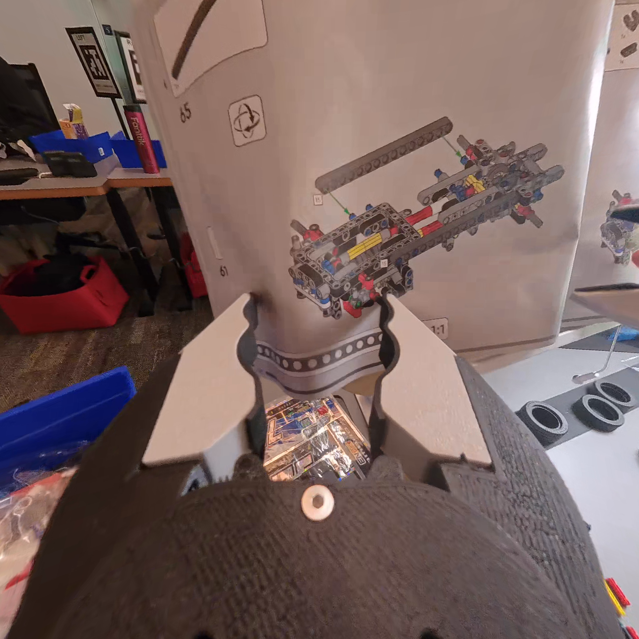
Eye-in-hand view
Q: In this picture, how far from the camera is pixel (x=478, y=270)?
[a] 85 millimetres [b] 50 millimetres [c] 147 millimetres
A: [c] 147 millimetres
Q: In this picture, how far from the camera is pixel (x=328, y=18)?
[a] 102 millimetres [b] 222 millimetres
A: [a] 102 millimetres
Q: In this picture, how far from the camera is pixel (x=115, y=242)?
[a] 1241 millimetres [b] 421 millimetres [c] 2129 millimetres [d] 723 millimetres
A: [c] 2129 millimetres
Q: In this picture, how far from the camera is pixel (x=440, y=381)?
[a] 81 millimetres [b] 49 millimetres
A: [a] 81 millimetres
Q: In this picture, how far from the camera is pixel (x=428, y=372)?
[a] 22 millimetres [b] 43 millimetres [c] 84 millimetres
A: [c] 84 millimetres
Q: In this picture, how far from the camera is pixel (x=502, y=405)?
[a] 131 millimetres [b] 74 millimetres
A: [b] 74 millimetres
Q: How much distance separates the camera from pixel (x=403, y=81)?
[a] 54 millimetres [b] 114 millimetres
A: [b] 114 millimetres
